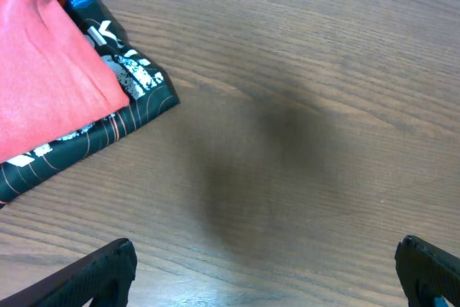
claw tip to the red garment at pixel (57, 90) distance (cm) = 21.0
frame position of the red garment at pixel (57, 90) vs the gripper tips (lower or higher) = higher
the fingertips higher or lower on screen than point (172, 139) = lower
